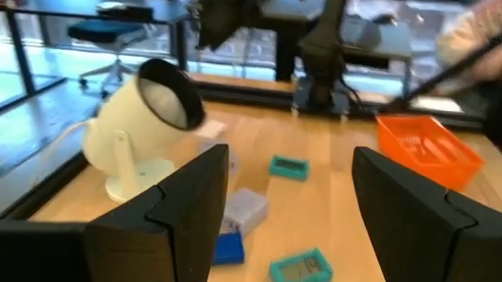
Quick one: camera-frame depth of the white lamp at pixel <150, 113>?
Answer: Around 0.377 meters.
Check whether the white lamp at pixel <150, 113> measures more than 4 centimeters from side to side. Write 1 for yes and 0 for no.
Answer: 1
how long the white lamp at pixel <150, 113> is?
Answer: around 0.164 meters
